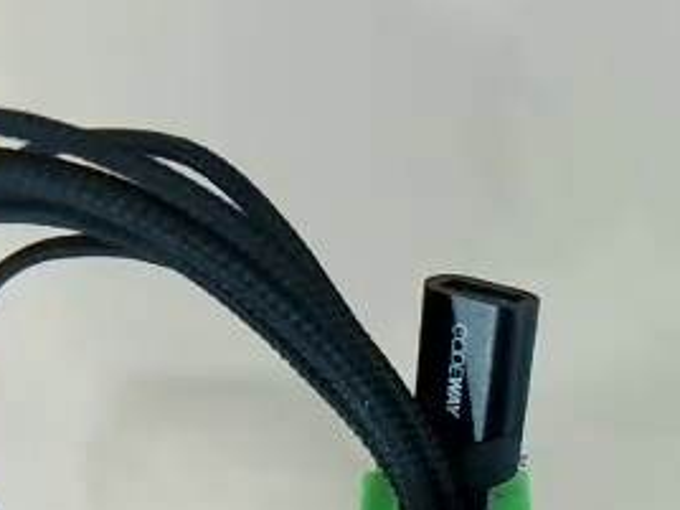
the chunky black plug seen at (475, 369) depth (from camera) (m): 0.13
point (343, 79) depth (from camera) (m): 0.32
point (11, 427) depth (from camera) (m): 0.46
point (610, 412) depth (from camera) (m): 0.34
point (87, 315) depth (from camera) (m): 0.40
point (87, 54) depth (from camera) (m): 0.35
